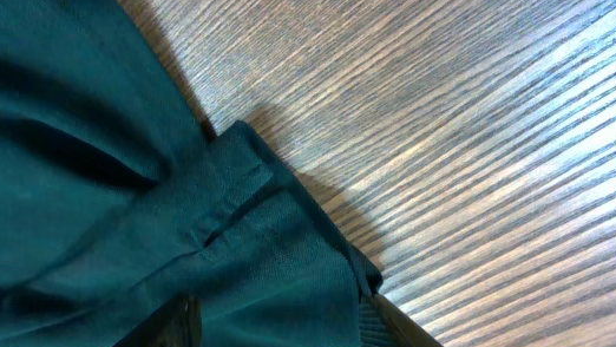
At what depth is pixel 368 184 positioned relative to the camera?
156 mm

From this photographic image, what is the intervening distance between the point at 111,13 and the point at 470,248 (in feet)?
0.555

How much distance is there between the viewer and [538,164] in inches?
5.73

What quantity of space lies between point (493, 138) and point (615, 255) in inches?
2.67

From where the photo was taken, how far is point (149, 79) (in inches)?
5.81

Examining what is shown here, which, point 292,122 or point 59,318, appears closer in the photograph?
point 292,122

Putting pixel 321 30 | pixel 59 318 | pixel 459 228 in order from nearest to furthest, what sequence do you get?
pixel 321 30
pixel 459 228
pixel 59 318

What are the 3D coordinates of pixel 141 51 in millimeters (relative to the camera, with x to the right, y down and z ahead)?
(-65, -48, 144)

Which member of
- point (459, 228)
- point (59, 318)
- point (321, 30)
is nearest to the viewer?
point (321, 30)

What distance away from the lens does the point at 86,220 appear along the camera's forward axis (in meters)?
0.174

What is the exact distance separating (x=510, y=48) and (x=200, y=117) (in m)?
0.115

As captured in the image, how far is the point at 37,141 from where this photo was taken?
0.530 feet

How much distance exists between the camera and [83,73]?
0.149m

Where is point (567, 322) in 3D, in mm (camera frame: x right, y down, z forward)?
(108, 63, 168)

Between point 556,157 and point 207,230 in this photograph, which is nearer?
point 556,157

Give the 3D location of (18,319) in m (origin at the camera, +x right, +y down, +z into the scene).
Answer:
(-0.163, 0.082, 0.203)

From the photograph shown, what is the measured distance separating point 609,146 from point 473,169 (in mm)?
44

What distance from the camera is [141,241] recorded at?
17.0cm

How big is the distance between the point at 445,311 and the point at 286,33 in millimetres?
135

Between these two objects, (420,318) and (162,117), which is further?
(420,318)

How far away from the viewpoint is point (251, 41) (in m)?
0.141

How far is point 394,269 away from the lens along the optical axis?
0.555 ft

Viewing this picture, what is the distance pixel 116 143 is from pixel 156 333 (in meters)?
0.112
